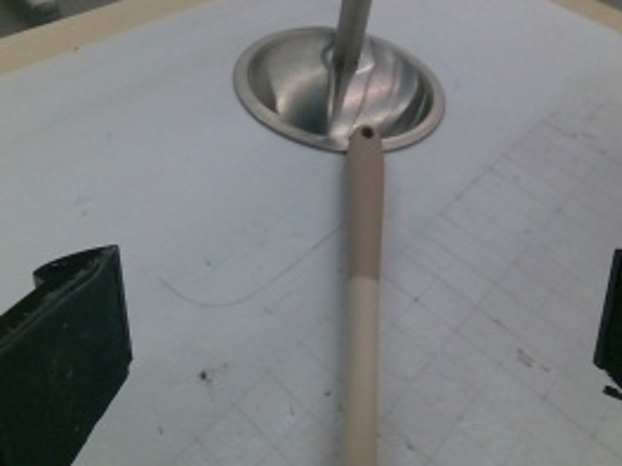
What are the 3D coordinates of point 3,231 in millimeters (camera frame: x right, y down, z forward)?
(-151, -1, 249)

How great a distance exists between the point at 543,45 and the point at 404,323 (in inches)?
12.88

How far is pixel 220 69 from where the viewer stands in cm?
36.0

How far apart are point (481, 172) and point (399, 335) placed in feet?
0.45

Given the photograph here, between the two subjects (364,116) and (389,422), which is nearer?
(389,422)

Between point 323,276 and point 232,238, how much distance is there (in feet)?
0.17

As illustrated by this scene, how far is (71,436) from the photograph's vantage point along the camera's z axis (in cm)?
6.5

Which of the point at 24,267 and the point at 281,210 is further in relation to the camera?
the point at 281,210

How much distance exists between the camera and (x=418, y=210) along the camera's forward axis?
292 millimetres

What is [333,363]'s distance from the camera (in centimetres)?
22.5

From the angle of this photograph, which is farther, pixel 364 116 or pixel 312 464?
pixel 364 116

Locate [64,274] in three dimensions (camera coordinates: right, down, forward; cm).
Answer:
(-3.4, 0.6, 7.1)

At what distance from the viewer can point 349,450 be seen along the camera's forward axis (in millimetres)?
196

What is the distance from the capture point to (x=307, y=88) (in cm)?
34.7

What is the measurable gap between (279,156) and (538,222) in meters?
0.16

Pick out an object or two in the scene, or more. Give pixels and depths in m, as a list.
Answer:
- handle [359,302]: 0.225 m

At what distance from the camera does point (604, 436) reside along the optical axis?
21.7cm

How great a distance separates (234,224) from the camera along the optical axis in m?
0.27
